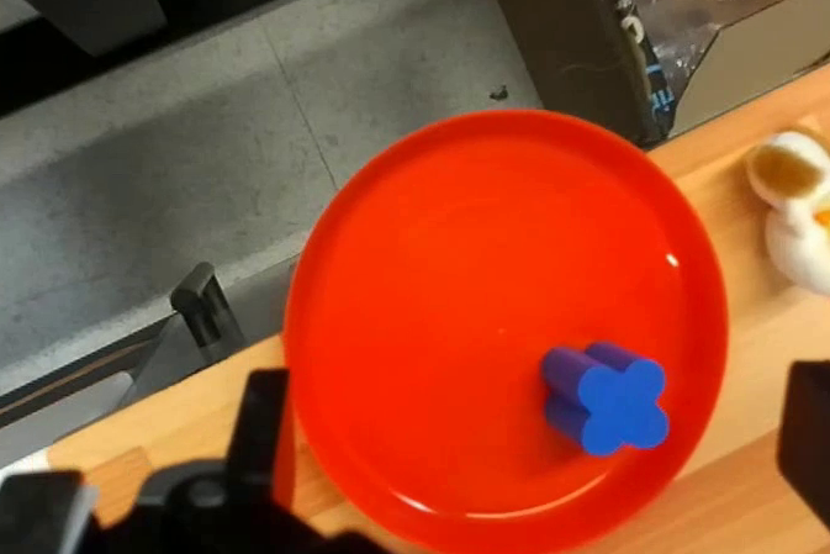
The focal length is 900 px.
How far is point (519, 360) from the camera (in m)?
0.384
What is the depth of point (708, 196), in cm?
38.6
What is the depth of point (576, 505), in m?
0.388
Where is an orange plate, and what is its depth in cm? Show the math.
Pixel: (506, 243)
Opposite edges: (288, 363), (725, 307)
Size in the image = √((725 - 288)² + (363 - 307)²) = 441 px
Real size ≈ 17.9 cm
Depth = focal length · real size / size in the image = 900 · 17.9 / 441 = 36.5 cm
